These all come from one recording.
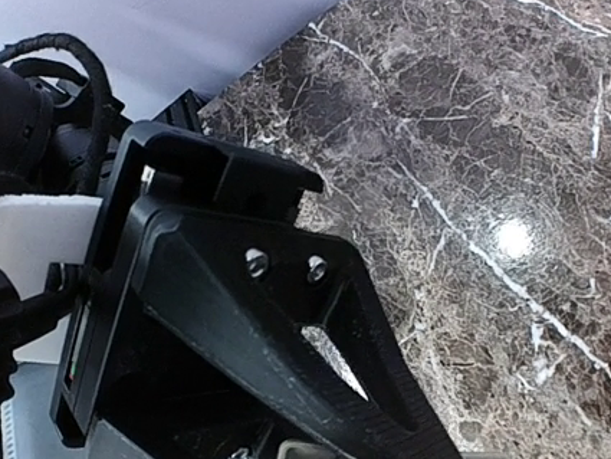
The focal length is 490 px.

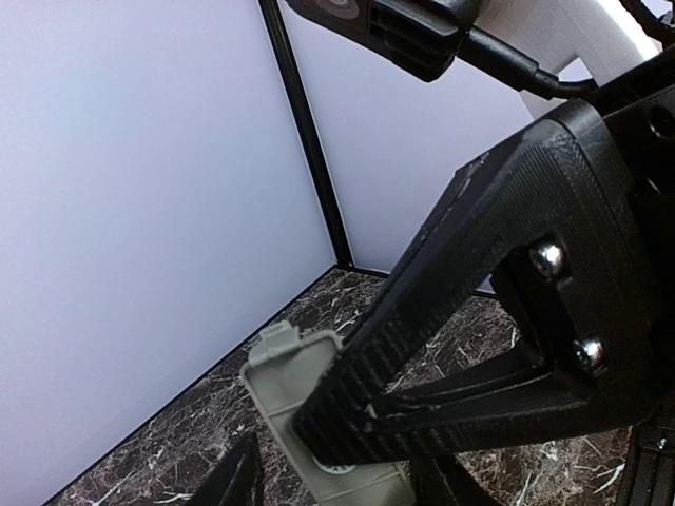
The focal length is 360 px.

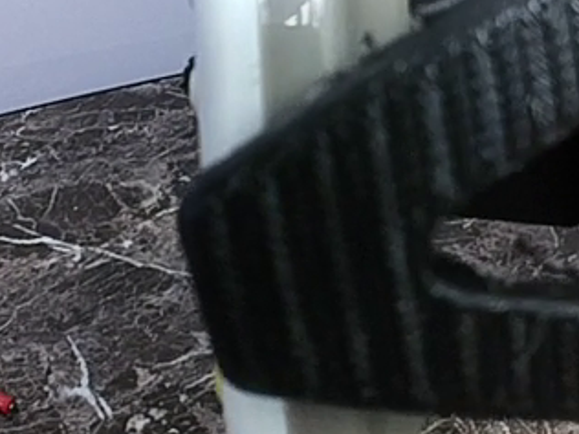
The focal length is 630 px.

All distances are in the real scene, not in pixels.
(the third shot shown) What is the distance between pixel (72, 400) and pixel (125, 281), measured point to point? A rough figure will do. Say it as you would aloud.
four inches
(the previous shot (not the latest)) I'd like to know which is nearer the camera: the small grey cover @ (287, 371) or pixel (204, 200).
the small grey cover @ (287, 371)
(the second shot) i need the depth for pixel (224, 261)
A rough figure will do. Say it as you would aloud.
twenty-eight inches
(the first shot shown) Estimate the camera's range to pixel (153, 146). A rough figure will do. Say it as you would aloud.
four inches
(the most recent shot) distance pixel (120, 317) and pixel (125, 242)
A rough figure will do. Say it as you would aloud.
three inches
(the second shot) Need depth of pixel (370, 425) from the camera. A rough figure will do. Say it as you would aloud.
three inches
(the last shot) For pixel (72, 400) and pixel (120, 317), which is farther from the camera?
pixel (120, 317)
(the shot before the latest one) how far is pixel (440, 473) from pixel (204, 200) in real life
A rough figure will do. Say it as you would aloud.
twenty-seven inches
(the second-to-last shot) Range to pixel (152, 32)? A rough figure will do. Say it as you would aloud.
twenty-one inches
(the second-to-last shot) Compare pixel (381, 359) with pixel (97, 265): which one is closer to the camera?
pixel (381, 359)
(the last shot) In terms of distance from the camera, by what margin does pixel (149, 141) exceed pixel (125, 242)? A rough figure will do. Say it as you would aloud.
four inches
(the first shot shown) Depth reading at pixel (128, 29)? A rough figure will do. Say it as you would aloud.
twenty-two inches
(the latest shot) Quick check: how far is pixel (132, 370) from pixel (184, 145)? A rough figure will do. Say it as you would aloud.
ten inches
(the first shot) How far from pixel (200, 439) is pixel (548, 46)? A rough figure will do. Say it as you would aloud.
seventeen inches
